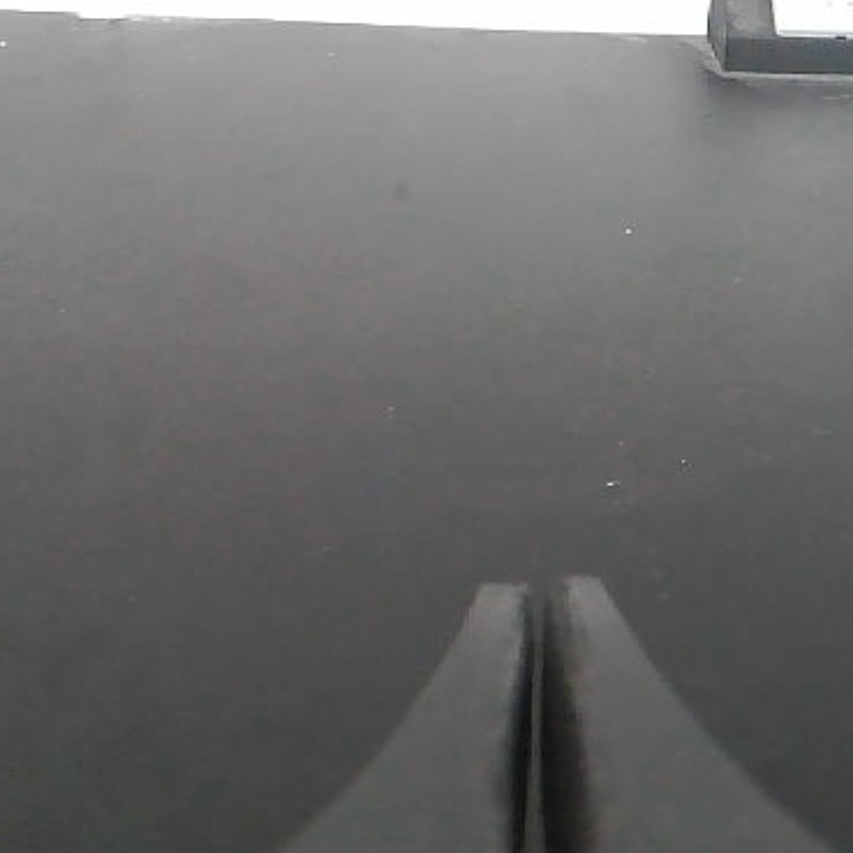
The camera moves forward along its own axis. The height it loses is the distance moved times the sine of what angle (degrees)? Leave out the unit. 35
